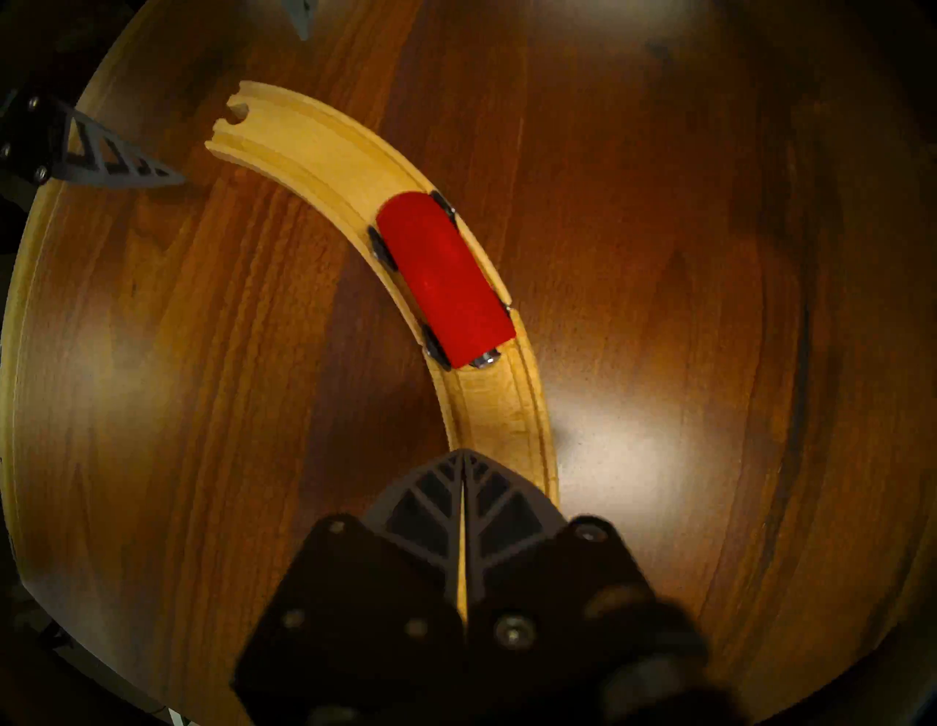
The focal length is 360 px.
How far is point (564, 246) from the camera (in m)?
0.15
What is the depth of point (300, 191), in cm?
14.2
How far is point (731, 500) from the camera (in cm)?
14.3
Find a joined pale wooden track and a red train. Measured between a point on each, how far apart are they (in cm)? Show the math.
Joined pale wooden track: pixel (291, 137), depth ≈ 14.2 cm
Red train: pixel (418, 243), depth ≈ 12.3 cm
Gap across the image ≈ 8.1 cm
Depth gap = 14.2 - 12.3 = 1.9 cm
Straight-line distance = sqrt(gap across the image^2 + depth gap^2) = sqrt(8.1^2 + 1.9^2) = 8.3 cm
